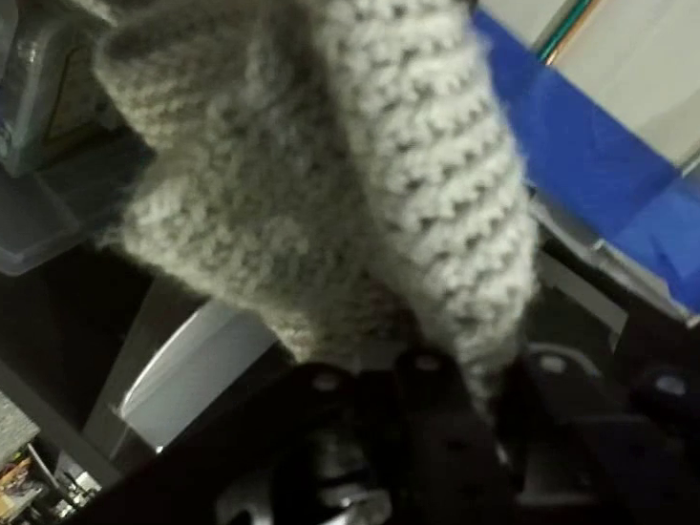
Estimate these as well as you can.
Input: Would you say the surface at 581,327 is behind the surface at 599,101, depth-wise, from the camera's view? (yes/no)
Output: yes
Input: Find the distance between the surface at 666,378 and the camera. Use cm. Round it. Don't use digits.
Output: twelve centimetres
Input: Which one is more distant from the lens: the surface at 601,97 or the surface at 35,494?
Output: the surface at 35,494
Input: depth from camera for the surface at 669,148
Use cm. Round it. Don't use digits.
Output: twenty-nine centimetres
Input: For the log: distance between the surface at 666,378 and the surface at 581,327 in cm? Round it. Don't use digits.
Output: forty-six centimetres
